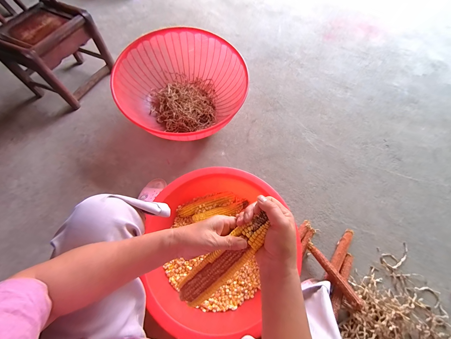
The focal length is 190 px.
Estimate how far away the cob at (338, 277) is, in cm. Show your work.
Edges: (308, 242), (361, 308)
Real size: about 29.4 cm
Apparent size = sqrt((361 - 308)^2 + (308 - 242)^2) = 85 px
Distance from the camera = focal length * real size / apparent size = 190 * 29.4 / 85 = 65.7 cm
